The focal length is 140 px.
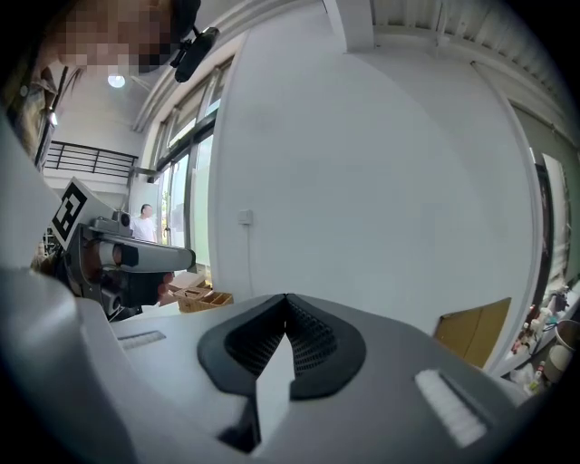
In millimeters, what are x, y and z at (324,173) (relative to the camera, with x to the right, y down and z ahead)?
(171, -256, 605)

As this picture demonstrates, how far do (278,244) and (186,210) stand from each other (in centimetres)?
155.6

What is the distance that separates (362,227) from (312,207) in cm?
24.0

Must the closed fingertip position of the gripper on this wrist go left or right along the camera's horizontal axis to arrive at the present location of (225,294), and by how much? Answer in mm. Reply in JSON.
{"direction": "left", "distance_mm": 312}

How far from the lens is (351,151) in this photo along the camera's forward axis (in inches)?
21.65

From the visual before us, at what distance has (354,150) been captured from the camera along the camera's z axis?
54.3 cm

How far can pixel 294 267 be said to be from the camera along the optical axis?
67.4 centimetres

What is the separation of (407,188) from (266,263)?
76.9 cm

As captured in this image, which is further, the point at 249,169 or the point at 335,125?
the point at 249,169

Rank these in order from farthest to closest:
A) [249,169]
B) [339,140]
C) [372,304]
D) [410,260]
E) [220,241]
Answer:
[220,241] > [249,169] > [339,140] > [372,304] > [410,260]

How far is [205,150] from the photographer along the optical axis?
1526mm

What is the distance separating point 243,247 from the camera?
32.02 inches

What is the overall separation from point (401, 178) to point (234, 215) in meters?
0.913

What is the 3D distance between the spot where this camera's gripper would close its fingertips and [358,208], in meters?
0.553

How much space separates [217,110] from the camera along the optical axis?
1.260 meters

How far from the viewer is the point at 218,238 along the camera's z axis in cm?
90.4

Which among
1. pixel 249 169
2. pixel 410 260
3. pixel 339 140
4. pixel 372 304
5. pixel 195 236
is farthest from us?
pixel 195 236

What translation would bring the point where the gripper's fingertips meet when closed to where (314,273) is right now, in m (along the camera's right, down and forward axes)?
(0.134, 0.160, 0.521)

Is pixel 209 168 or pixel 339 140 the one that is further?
pixel 209 168

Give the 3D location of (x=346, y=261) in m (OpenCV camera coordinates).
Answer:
(0.256, 0.145, 0.566)

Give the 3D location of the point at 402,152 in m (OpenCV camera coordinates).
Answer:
(0.503, -0.332, 0.453)

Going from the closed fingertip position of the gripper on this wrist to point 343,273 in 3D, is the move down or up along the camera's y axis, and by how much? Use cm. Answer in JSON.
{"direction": "down", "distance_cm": 14.7}

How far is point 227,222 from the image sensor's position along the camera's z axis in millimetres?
866

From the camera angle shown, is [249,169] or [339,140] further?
[249,169]

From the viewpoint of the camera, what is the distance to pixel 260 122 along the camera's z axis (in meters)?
0.756

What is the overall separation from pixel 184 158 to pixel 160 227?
54.08 inches

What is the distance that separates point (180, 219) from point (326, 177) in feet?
6.752
